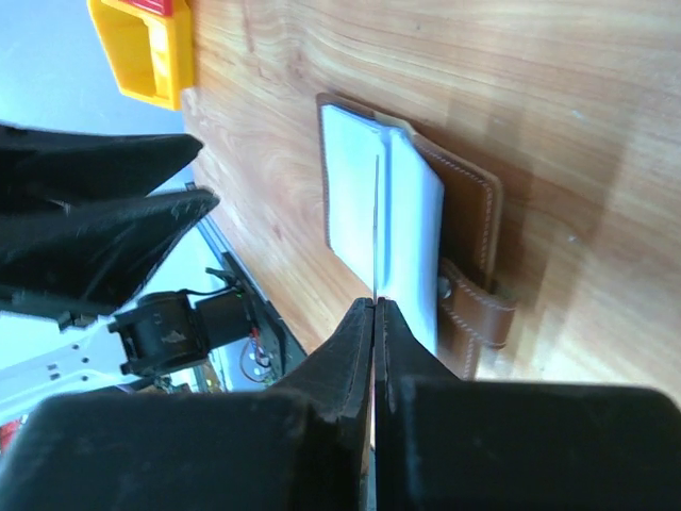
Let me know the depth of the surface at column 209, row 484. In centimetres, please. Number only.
3.1
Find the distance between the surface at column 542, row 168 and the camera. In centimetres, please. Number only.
15.1
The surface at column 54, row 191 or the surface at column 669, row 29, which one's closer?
surface at column 669, row 29
